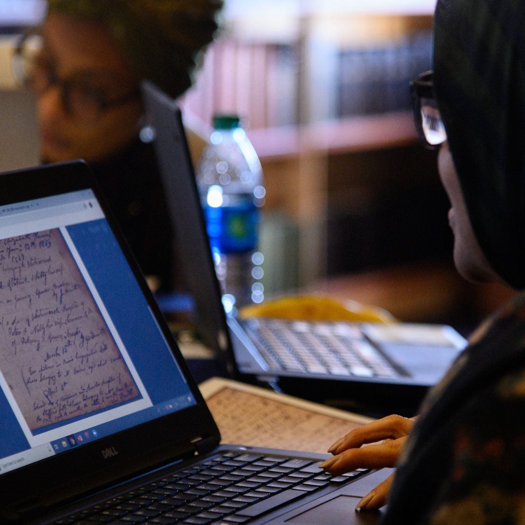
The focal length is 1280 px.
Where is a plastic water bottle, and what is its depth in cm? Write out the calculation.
Location: (233, 210)
Endpoints: (224, 115), (241, 305)
Size in the image = √((241 - 224)² + (305 - 115)²) = 191 px
Actual size ≈ 22.8 cm
Depth = focal length × actual size / size in the image = 1280 × 22.8 / 191 = 152.8 cm
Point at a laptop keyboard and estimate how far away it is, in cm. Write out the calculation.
Location: (317, 348)
Endpoints: (241, 324), (401, 374)
Size in the image = √((401 - 241)² + (374 - 324)²) = 168 px
Actual size ≈ 14.6 cm
Depth = focal length × actual size / size in the image = 1280 × 14.6 / 168 = 111.2 cm
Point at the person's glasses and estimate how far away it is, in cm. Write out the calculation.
Location: (71, 88)
Endpoints: (13, 54), (121, 105)
Size in the image = √((121 - 13)² + (105 - 54)²) = 119 px
Actual size ≈ 13.5 cm
Depth = focal length × actual size / size in the image = 1280 × 13.5 / 119 = 145.2 cm
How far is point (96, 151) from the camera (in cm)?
145.7
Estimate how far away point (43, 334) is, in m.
0.848
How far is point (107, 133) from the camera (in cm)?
146.0
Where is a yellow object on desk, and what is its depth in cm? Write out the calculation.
Location: (317, 310)
Endpoints: (241, 308), (395, 319)
Size in the image = √((395 - 241)² + (319 - 308)²) = 154 px
Actual size ≈ 16.4 cm
Depth = focal length × actual size / size in the image = 1280 × 16.4 / 154 = 136.3 cm
